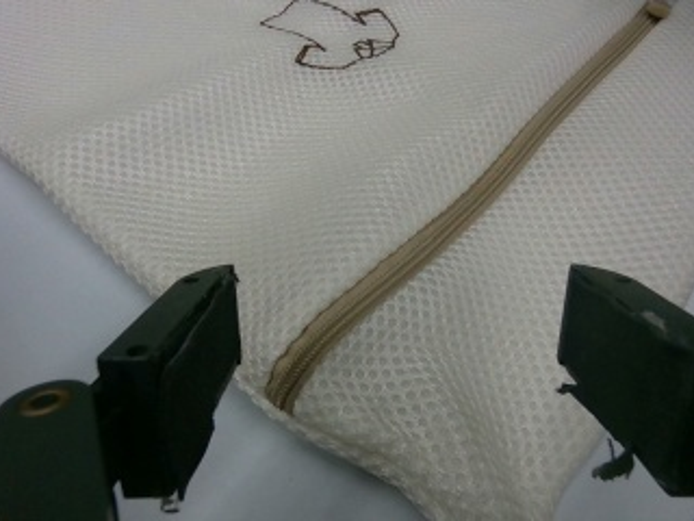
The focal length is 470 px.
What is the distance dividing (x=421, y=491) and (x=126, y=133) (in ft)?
0.591

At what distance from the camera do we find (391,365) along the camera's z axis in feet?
0.472

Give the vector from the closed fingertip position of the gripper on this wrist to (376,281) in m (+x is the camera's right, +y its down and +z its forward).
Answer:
(-0.004, -0.001, 0.045)

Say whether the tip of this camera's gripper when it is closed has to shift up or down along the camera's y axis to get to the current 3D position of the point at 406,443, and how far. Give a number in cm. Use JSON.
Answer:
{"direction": "down", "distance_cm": 4.4}

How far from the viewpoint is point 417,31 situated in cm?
24.7

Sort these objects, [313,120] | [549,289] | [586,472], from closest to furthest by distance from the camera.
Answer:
[586,472]
[549,289]
[313,120]

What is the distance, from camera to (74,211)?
18.1cm

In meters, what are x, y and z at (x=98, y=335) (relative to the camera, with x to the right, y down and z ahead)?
(-0.080, 0.024, 0.154)

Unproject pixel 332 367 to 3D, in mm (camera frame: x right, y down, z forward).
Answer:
(-4, 33, 144)

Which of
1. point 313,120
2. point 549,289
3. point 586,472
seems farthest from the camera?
point 313,120

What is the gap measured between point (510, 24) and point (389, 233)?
0.164 meters

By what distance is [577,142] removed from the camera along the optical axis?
0.666ft

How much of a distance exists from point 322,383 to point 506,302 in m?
0.068

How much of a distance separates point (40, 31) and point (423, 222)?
8.92 inches

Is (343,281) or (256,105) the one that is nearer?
(343,281)

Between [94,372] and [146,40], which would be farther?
[146,40]

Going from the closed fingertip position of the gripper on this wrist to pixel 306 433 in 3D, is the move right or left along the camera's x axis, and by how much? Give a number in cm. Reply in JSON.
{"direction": "left", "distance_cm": 2.5}

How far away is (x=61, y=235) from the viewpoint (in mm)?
177

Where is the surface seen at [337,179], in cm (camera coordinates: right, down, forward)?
(-0.4, -3.2, 18.7)

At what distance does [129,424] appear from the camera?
0.066m

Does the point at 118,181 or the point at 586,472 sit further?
the point at 118,181

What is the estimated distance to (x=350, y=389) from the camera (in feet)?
0.459

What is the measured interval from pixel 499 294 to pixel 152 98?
0.173 meters

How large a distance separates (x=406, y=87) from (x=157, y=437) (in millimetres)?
198

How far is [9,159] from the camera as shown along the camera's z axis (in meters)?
0.198

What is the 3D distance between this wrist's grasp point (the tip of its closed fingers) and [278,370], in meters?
0.051

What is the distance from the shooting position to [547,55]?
235mm
